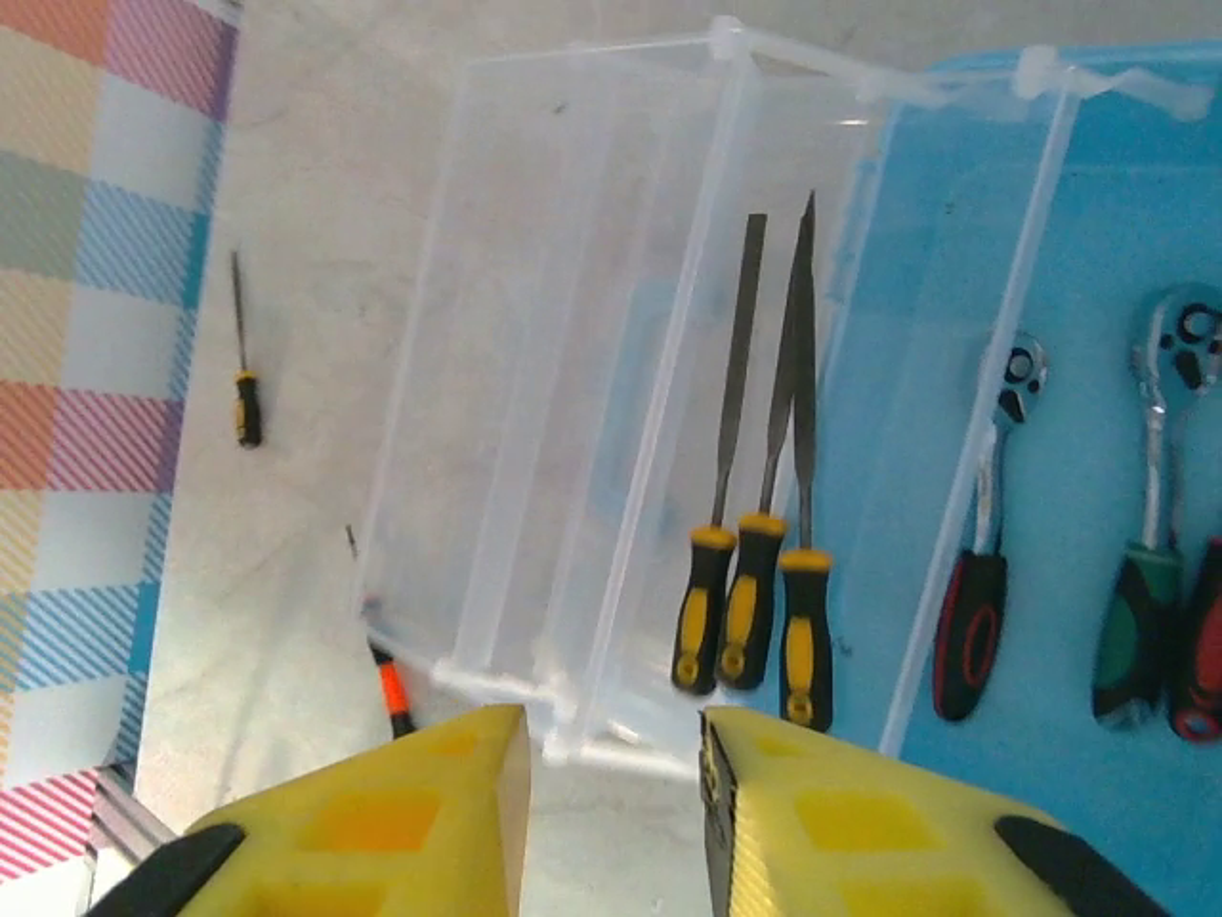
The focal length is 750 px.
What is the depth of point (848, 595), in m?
0.320
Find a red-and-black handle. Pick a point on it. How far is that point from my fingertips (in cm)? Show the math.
Where the fingertips would meet: at (614, 744), depth ≈ 9.3 cm
Red-and-black handle: at (974, 610), depth ≈ 27.5 cm
Ahead = object depth - fingertip depth = 27.5 - 9.3 = 18.2 cm
Right of the fingertips ≈ 13.6 cm
Down from the fingertips ≈ 2.0 cm
Distance = √(ahead² + right² + down²) = √(18.2² + 13.6² + 2.0²) = 22.8 cm
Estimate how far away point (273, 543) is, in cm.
55.8
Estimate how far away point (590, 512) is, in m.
0.398
